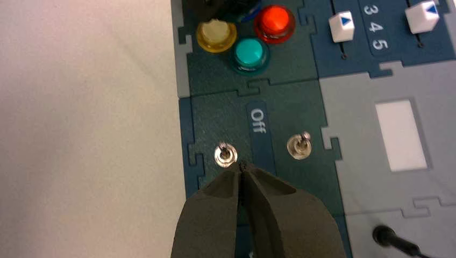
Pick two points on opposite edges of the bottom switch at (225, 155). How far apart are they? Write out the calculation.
Actual size ≈ 1.8 cm
Opposite edges: (214, 155), (237, 155)
Size in the image = 237 − 214 = 23 px
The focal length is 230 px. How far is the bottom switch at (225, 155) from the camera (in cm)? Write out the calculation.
Distance = focal length × actual size ÷ size in the image = 230 × 1.8 ÷ 23 = 18.0 cm
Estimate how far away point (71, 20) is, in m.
0.31
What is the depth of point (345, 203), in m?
0.16
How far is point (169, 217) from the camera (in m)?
0.25
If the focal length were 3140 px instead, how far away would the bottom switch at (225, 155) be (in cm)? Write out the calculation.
Distance = focal length × actual size ÷ size in the image = 3140 × 1.8 ÷ 23 = 245.7 cm
